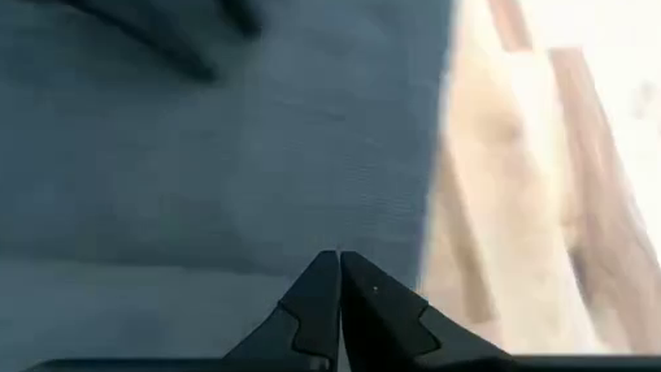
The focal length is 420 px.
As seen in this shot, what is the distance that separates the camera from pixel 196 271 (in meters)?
0.150

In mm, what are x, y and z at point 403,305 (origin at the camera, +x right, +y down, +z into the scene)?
(13, 21, 74)

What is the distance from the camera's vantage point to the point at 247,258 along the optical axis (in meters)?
0.154

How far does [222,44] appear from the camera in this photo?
170 millimetres

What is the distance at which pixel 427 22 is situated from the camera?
0.200 metres

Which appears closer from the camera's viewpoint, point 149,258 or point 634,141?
point 149,258

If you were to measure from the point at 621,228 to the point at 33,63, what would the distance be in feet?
0.870

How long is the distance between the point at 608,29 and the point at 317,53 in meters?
0.160

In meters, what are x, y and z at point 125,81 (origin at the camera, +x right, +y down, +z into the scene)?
(-0.080, -0.041, 0.160)

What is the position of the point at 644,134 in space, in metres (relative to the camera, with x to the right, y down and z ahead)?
(0.156, -0.025, 0.219)

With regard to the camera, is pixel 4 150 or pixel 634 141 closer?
pixel 4 150

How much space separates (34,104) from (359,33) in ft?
0.440

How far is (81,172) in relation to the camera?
0.150m

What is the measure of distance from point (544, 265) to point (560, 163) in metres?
0.051

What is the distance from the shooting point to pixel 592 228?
20.4 cm

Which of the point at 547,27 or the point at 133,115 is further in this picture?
the point at 547,27

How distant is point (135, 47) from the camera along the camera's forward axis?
163mm

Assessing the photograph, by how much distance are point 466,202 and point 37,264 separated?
0.175 meters

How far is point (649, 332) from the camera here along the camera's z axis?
195 mm

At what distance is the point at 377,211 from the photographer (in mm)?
167

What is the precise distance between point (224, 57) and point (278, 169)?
5.2cm
